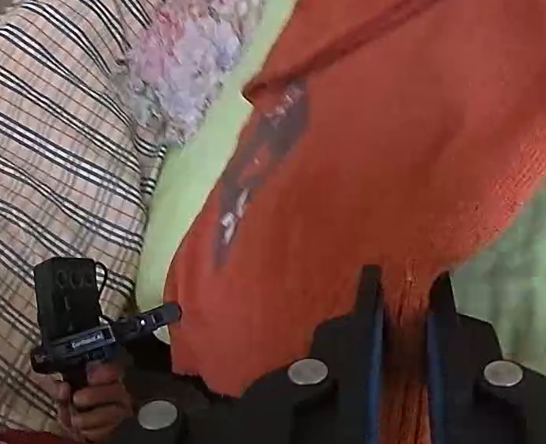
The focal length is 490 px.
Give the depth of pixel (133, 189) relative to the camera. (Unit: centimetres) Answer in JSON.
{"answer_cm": 85.9}

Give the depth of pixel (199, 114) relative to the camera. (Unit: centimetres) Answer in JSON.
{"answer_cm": 93.7}

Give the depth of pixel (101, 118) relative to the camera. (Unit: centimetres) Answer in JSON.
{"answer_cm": 88.2}

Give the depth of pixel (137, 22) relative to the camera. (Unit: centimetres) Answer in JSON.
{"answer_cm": 96.3}

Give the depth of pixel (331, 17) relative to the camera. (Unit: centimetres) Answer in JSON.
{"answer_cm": 47.0}

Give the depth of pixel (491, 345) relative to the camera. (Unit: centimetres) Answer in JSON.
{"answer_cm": 8.9}

